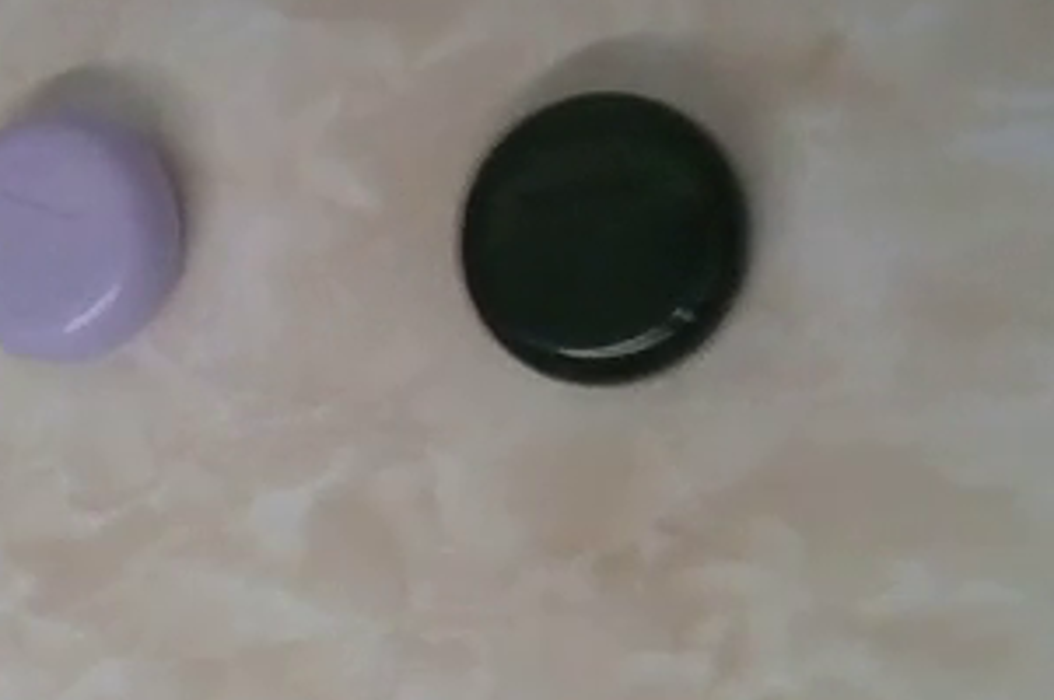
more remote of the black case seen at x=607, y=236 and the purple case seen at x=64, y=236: The purple case
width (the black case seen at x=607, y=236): 0.047 m
